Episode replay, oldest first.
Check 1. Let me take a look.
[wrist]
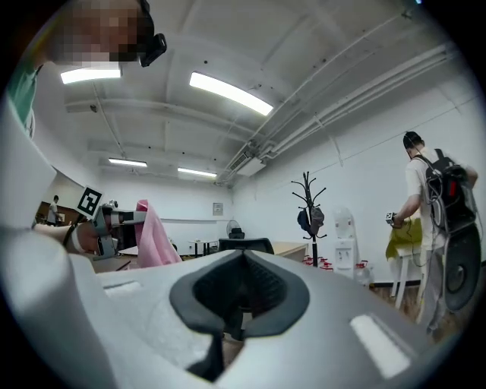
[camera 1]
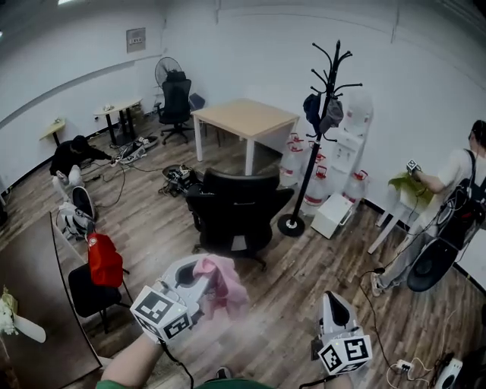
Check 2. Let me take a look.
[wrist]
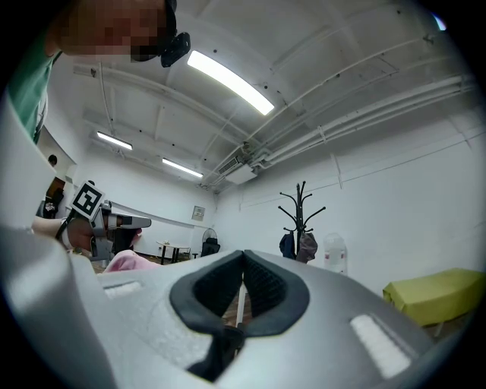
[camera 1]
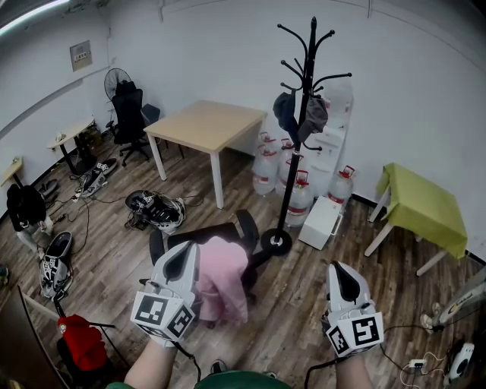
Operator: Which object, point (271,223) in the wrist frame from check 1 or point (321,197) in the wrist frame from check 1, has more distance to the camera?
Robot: point (271,223) in the wrist frame from check 1
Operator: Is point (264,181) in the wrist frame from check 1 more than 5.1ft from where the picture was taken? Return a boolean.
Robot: True
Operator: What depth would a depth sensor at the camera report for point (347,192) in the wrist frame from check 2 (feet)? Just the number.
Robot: 4.6
